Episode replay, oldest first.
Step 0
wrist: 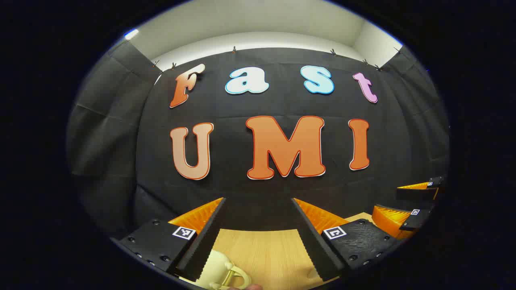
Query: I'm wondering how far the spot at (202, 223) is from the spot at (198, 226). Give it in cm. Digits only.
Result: 0.7
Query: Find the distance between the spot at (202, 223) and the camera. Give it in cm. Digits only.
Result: 9.3
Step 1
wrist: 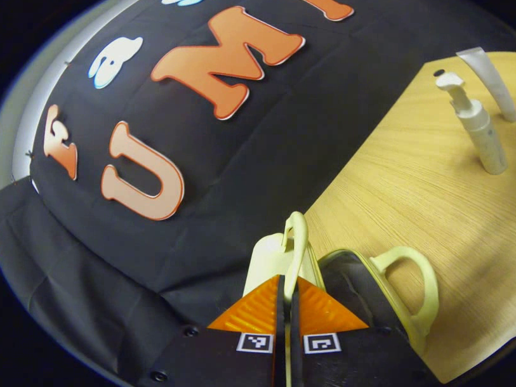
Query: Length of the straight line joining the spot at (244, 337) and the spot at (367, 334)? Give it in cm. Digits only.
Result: 5.0
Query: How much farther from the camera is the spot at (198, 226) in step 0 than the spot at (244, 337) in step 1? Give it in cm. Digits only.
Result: 2.4
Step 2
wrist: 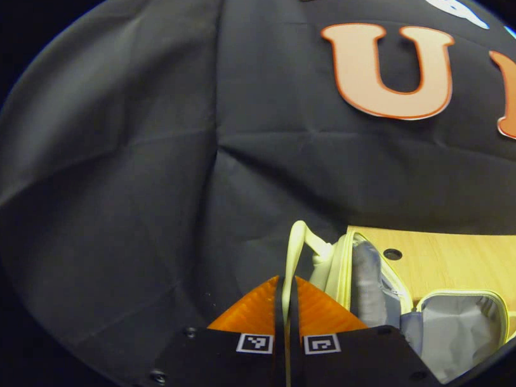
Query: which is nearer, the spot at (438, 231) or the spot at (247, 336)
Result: spot at (247, 336)
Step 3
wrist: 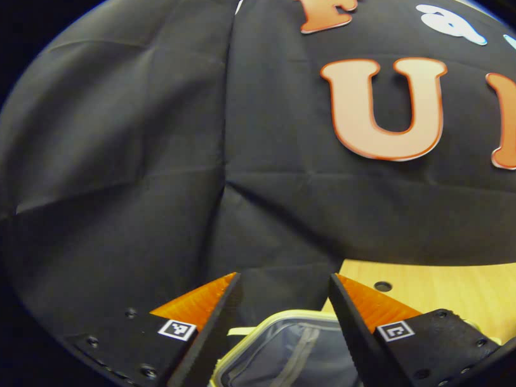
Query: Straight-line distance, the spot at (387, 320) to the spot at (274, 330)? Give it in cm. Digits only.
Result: 30.7
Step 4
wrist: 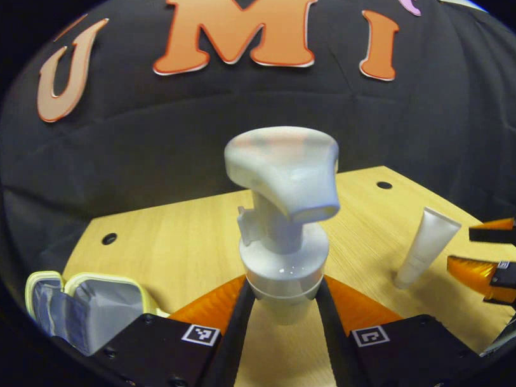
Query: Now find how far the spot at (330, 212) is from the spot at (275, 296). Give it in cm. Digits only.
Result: 7.7
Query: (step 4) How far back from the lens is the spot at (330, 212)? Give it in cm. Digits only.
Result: 6.3
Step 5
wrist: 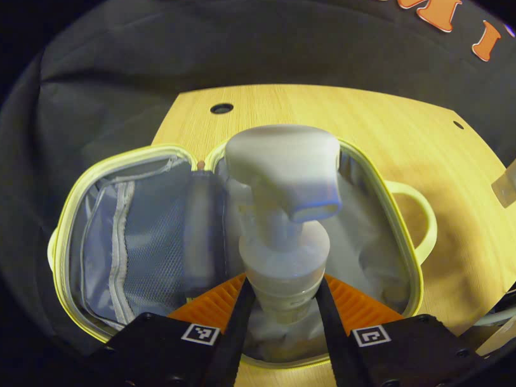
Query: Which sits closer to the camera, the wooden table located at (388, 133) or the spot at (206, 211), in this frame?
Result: spot at (206, 211)
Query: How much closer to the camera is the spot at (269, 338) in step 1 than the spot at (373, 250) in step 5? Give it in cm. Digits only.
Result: 15.2
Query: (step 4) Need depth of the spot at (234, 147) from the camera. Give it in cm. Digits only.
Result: 7.5
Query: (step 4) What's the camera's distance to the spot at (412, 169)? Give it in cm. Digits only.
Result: 54.1
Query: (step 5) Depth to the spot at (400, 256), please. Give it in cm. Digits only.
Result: 17.6
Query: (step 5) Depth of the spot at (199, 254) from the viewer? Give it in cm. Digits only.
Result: 19.2
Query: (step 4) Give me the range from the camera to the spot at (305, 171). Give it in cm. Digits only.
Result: 6.3
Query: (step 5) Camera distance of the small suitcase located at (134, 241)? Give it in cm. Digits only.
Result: 22.2
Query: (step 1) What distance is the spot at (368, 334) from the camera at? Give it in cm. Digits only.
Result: 5.4
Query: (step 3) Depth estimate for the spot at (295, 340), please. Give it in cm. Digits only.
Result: 27.0
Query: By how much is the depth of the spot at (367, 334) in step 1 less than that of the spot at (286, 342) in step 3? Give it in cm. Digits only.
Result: 21.2
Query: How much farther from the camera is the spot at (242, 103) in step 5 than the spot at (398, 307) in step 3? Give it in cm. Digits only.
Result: 40.9
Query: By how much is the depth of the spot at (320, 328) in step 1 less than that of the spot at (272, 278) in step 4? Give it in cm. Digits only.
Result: 2.1
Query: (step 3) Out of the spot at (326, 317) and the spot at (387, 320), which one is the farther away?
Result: spot at (326, 317)
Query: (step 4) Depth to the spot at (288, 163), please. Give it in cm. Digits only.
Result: 6.5
